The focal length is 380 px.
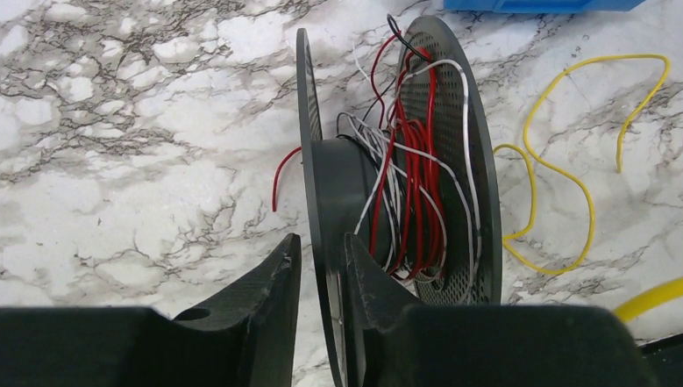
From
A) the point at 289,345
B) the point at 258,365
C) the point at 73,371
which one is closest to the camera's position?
the point at 73,371

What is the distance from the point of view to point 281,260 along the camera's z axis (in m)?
0.11

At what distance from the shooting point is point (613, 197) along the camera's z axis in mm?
330

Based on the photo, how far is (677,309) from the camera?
1.084 ft

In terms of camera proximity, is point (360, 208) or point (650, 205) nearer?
point (360, 208)

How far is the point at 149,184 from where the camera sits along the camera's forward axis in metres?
0.33

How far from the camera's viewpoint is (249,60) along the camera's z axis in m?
0.33

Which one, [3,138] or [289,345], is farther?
[3,138]

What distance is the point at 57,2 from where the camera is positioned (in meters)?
0.33

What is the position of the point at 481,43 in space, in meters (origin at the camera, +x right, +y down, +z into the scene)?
(0.122, -0.131, 0.330)

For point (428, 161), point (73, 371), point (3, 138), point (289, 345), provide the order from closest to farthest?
point (73, 371)
point (289, 345)
point (428, 161)
point (3, 138)

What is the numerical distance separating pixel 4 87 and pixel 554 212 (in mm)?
493

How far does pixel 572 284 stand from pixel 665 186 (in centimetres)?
11.9

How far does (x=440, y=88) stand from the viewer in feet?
0.58

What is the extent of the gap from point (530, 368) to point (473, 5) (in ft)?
1.07

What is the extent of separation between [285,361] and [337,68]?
26.9cm

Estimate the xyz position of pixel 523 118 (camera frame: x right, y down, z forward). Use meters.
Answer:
(0.159, -0.065, 0.330)

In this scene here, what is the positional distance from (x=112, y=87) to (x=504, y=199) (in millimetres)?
356

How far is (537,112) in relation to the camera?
33.0 centimetres

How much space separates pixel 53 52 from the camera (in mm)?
328

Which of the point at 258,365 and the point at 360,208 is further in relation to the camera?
the point at 360,208

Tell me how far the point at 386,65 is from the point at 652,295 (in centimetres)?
30.9

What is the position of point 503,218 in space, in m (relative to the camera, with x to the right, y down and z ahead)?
(0.141, 0.022, 0.330)
